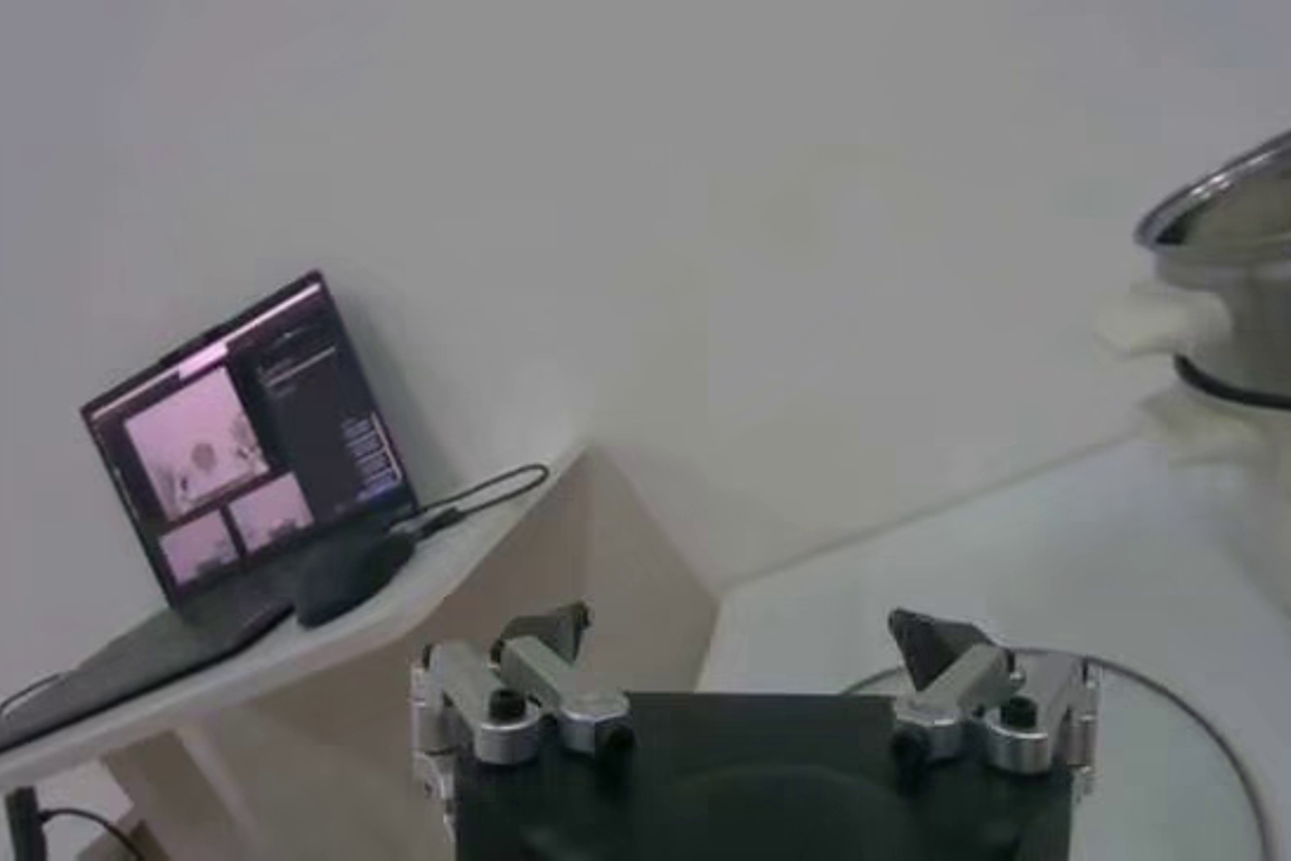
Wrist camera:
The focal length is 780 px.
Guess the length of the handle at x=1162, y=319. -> ~57 mm.
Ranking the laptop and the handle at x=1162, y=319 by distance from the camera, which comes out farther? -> The laptop.
